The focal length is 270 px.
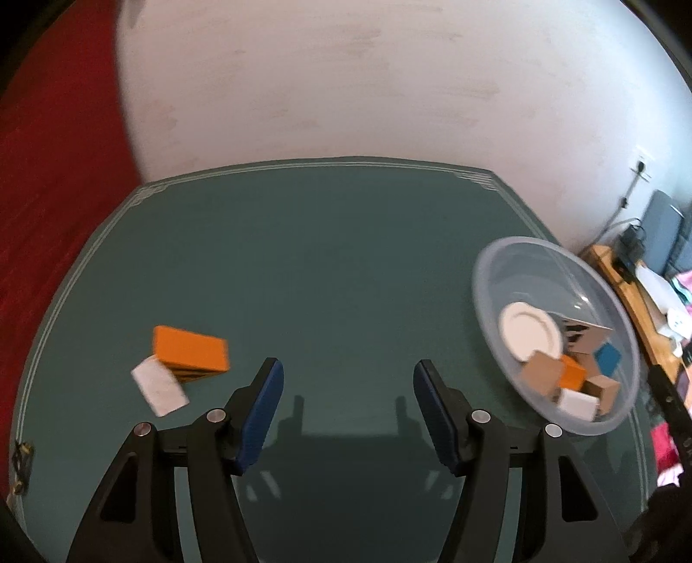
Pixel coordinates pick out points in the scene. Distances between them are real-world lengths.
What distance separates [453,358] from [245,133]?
1.655ft

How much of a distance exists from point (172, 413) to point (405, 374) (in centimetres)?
17.6

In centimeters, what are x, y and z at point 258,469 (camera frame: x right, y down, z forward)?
(-5.5, 11.0, 13.4)

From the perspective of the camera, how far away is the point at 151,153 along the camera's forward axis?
413 millimetres

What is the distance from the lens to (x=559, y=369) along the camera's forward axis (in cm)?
13.5

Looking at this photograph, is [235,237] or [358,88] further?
[358,88]

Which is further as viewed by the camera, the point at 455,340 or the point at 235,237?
the point at 235,237

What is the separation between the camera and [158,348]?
0.473 feet

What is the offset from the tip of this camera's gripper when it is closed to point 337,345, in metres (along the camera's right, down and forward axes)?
(-0.006, 0.005, 0.067)

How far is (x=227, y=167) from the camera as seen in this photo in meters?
0.419

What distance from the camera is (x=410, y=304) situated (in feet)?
0.738

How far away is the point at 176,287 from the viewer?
0.757ft

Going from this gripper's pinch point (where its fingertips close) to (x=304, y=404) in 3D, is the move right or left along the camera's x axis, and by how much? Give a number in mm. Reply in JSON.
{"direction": "left", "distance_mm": 28}

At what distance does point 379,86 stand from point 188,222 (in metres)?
0.384

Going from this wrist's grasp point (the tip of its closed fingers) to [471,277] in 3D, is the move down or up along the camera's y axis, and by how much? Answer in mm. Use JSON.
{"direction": "up", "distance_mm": 50}

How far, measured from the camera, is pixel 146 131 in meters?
0.372

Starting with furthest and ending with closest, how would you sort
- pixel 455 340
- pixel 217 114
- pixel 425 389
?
pixel 217 114 → pixel 455 340 → pixel 425 389

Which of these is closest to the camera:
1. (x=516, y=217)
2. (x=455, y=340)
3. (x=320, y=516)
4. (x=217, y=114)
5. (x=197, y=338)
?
(x=320, y=516)

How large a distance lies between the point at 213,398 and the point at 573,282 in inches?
15.45

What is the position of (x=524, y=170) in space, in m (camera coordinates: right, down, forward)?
(0.399, -0.274, 0.451)

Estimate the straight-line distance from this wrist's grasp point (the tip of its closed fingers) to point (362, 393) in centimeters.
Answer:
5.5

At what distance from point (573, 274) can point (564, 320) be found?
87 mm

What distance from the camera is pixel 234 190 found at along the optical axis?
1.164 ft

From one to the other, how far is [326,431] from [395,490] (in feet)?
0.194

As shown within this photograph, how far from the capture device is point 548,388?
0.136 m

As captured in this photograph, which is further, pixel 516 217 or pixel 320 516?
pixel 516 217

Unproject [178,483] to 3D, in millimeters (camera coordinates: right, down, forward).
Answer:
(-113, 128, 118)
